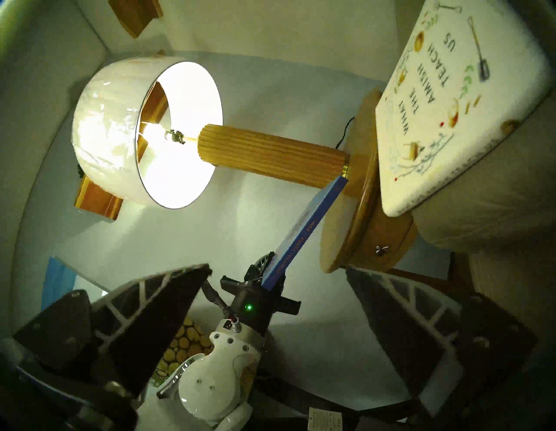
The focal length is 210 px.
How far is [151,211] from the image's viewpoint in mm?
962

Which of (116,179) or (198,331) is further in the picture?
(198,331)

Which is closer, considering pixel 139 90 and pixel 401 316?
pixel 401 316

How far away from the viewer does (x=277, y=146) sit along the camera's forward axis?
570mm

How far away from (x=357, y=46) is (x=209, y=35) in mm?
848

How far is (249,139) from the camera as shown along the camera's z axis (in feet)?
1.90

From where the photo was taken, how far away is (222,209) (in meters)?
0.95

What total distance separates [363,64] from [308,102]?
38.2cm

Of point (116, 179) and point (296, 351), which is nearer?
point (116, 179)

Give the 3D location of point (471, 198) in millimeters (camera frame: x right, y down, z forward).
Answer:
(121, -8, 111)

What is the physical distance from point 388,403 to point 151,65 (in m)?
1.41

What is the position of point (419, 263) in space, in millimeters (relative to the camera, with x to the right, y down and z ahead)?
(625, 228, 846)

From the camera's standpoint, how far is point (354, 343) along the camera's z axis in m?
0.77

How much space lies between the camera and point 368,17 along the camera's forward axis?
2.586 ft

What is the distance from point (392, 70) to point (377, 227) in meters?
1.11

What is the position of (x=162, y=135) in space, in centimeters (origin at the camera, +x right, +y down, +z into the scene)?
(-36.5, -24.7, 65.4)

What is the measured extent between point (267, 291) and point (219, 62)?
1398 millimetres

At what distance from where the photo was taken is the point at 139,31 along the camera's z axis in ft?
3.10

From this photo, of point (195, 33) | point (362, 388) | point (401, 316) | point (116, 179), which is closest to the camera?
point (401, 316)

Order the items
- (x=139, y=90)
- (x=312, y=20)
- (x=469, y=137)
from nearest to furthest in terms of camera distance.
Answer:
(x=469, y=137) < (x=139, y=90) < (x=312, y=20)

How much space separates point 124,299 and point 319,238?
86.4cm

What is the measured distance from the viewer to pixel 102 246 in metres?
0.94

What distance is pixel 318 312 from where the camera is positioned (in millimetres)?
810
